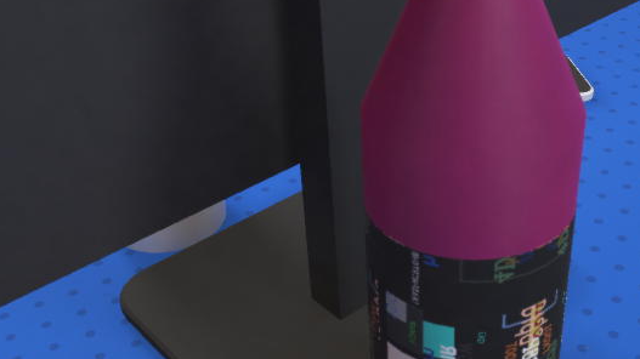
Pixel (287, 175) appears at a camera distance of 0.624 m.
From the look of it, the monitor at (105, 95) is 0.363 m from the camera.
Between the monitor at (105, 95) and pixel (287, 175), the distance is 0.270 m.
The straight-line distance between pixel (392, 224) and pixel (210, 146) is 0.133 m.
Pixel (329, 334) sits deeper in the scene than pixel (210, 146), by 0.063 m.
